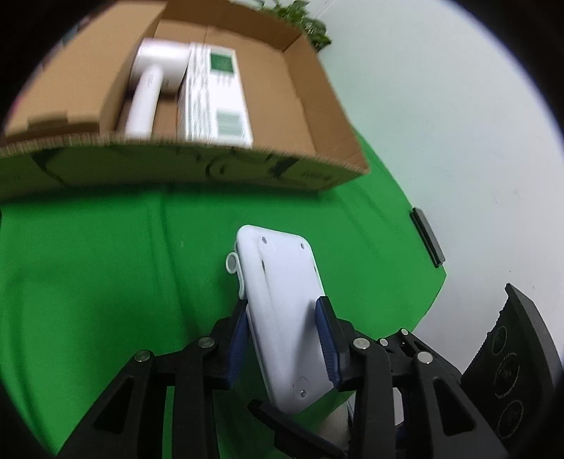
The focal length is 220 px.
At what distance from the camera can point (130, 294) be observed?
0.109 m

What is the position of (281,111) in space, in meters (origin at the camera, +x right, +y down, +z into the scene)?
(-0.007, -0.195, 0.276)

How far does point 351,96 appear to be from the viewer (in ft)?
2.420

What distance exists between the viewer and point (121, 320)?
0.098 metres

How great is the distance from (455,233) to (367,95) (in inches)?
24.41

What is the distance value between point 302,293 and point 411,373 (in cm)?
7.5

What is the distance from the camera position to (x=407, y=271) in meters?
0.348

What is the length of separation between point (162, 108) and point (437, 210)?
72.5 cm

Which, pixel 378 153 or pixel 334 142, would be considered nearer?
pixel 334 142

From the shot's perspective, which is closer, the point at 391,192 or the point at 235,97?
the point at 235,97

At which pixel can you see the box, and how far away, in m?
(334,177), 0.231 m

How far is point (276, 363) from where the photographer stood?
0.309ft

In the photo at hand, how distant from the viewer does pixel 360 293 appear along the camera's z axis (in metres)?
0.237

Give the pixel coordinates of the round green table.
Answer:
(88, 265)

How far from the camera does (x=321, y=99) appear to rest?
292 millimetres

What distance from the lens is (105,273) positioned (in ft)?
0.338

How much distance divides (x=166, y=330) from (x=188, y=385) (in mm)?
75

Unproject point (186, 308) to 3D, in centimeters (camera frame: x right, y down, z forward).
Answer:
(-6.5, 4.2, 12.7)

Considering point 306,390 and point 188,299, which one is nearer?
point 306,390
